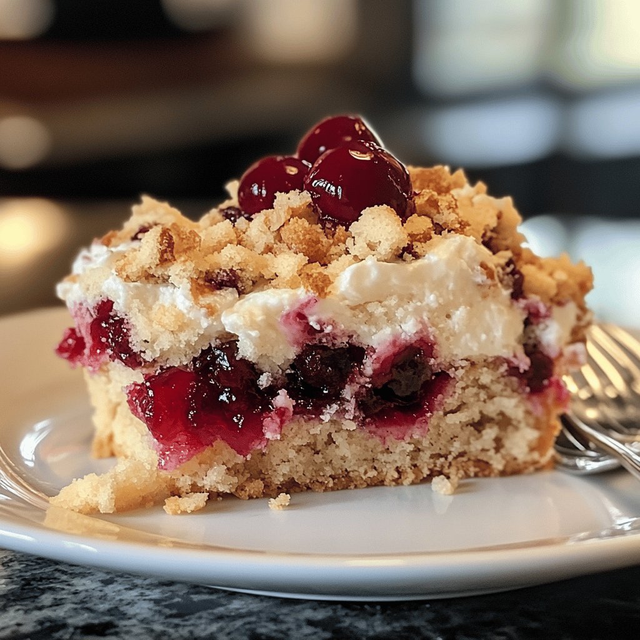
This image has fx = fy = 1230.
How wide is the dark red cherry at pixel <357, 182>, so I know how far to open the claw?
1.9cm
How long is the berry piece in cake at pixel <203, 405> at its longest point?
2.2cm
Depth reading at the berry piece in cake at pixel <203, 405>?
21.1cm
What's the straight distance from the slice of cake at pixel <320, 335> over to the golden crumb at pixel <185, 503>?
3.7cm
